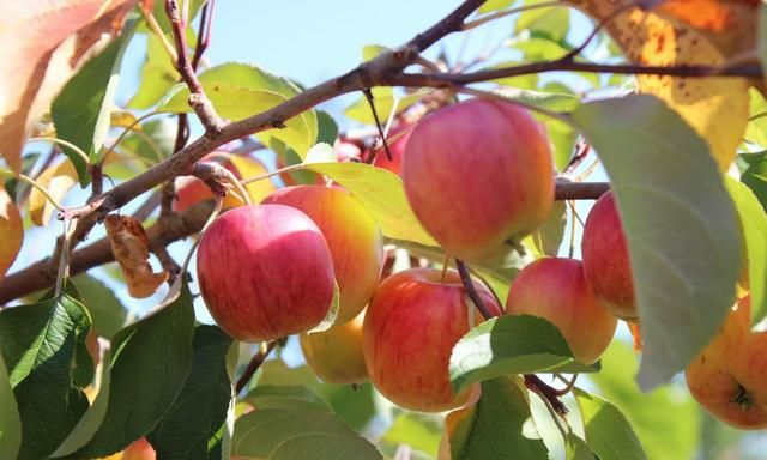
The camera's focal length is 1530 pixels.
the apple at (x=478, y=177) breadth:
2 inches.
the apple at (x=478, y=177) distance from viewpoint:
19 inches.
